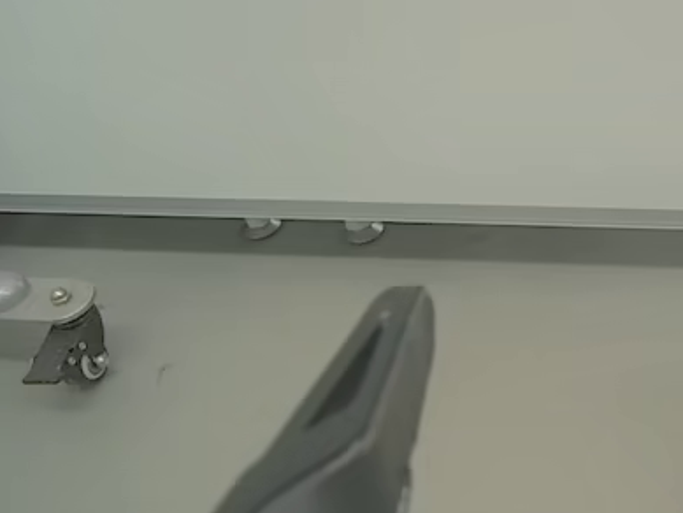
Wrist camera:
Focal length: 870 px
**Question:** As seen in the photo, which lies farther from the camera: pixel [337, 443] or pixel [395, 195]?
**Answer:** Pixel [395, 195].

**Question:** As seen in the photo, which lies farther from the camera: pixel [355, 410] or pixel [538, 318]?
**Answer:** Pixel [538, 318].

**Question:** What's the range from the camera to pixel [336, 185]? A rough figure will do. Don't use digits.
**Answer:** Thirty inches.

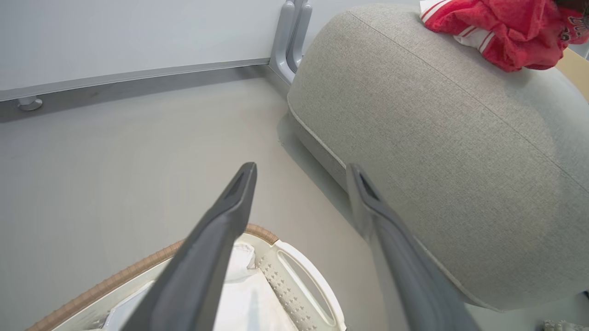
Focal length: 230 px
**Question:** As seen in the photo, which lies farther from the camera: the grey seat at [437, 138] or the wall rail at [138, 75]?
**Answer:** The wall rail.

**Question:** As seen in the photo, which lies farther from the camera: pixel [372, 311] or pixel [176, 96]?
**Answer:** Pixel [176, 96].

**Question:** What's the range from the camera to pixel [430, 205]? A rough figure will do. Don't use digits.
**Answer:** Thirteen inches.

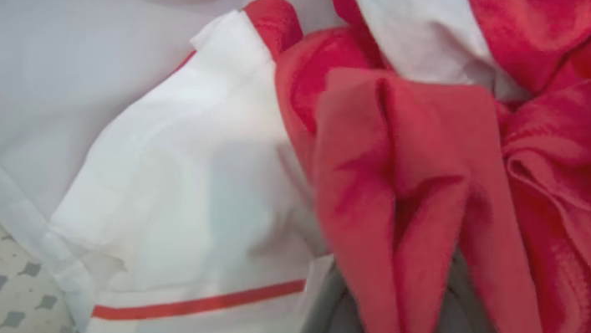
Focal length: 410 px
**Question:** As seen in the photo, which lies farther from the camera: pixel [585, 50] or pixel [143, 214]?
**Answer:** Pixel [143, 214].

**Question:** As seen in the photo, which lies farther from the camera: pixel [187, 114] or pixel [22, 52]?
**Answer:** Pixel [187, 114].

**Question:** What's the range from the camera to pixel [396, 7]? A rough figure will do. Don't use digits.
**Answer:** Five inches.

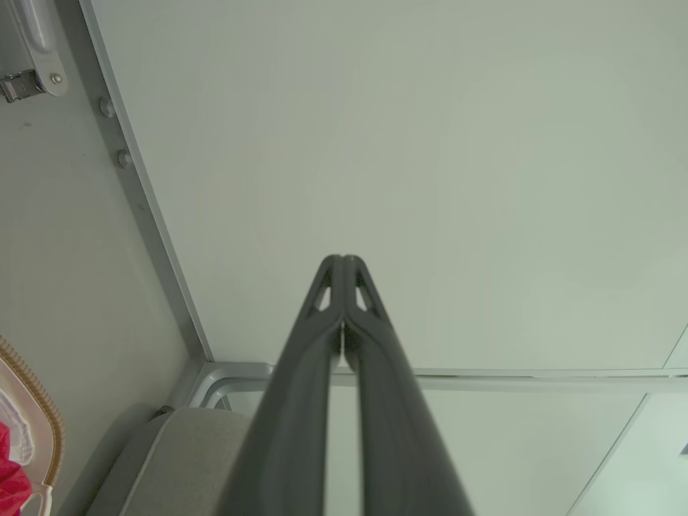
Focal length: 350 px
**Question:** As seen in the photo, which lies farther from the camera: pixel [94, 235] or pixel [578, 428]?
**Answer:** Pixel [578, 428].

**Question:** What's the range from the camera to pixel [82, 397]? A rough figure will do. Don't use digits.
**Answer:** Twenty-four inches.

